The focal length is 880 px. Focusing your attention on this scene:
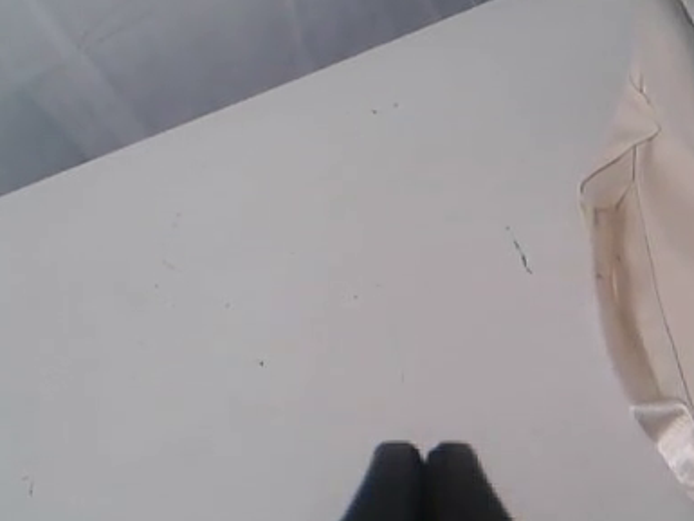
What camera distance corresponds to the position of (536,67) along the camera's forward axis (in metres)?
0.634

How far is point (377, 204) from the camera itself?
602 mm

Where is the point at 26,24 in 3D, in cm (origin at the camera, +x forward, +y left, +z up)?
(74.1, 25.6, 18.9)

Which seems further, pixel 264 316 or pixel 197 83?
pixel 197 83

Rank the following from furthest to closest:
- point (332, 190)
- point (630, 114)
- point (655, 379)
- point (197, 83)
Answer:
point (197, 83) > point (332, 190) > point (630, 114) > point (655, 379)

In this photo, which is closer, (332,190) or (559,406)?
(559,406)

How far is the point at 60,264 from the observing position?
671mm

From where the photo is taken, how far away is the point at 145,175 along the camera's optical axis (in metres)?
0.703

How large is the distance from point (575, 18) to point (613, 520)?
0.386 meters

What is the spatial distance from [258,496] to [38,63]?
453 millimetres

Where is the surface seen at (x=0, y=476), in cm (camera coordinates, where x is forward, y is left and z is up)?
(56.5, 21.1, -13.3)

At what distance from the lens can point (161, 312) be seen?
60.7cm

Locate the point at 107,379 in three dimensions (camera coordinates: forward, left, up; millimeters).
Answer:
(586, 154, -77)

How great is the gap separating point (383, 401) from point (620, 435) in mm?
134

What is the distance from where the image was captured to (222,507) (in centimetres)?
49.8

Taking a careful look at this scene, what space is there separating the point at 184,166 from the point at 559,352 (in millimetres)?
342

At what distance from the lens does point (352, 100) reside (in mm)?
678

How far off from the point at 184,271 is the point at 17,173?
30.6 cm

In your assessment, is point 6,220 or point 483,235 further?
point 6,220

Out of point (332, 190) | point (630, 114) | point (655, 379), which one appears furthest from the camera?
point (332, 190)

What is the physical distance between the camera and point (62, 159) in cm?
84.3

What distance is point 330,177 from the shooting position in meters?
0.635

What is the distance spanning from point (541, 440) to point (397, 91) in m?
0.313
